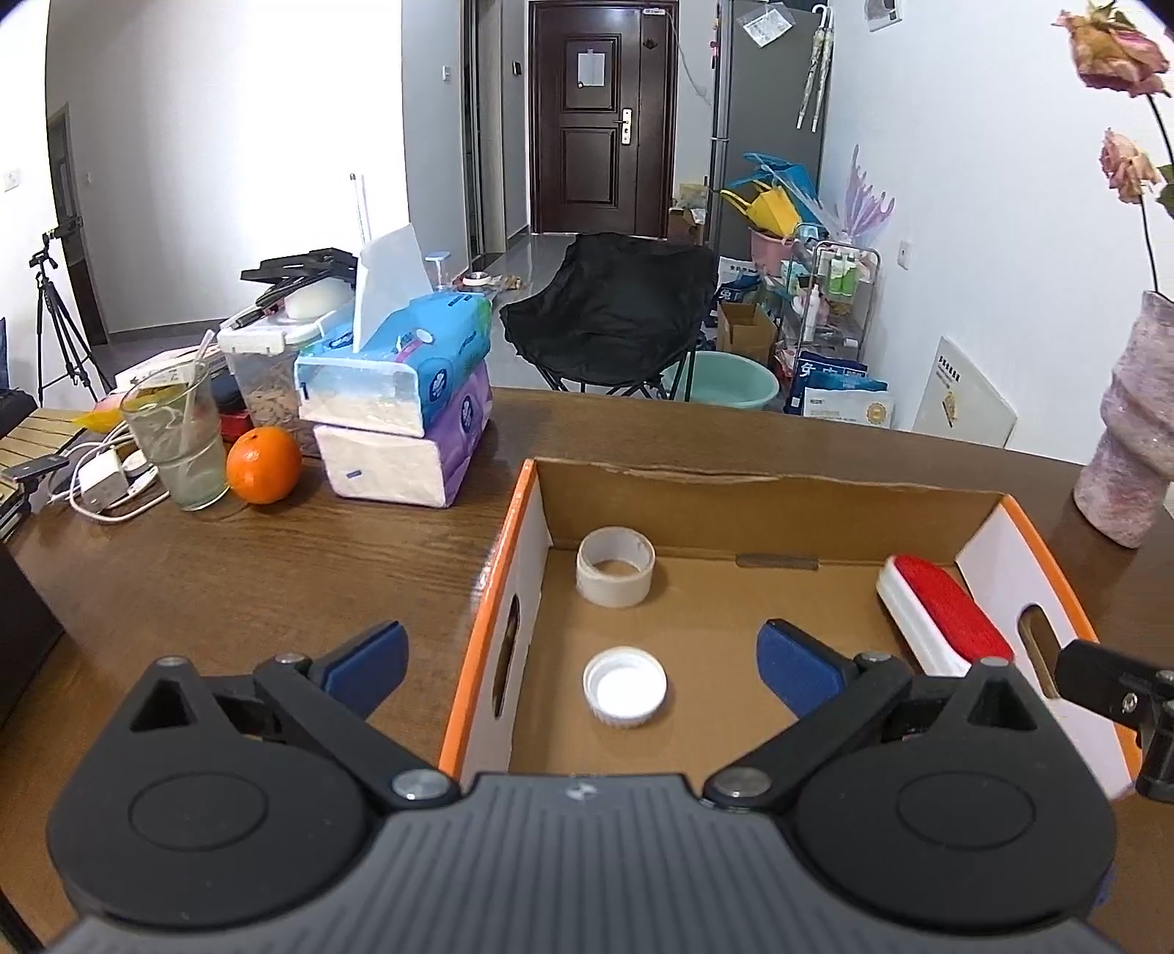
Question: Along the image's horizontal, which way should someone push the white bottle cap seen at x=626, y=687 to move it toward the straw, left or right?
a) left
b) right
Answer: a

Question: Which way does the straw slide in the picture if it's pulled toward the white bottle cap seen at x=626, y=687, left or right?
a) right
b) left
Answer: a

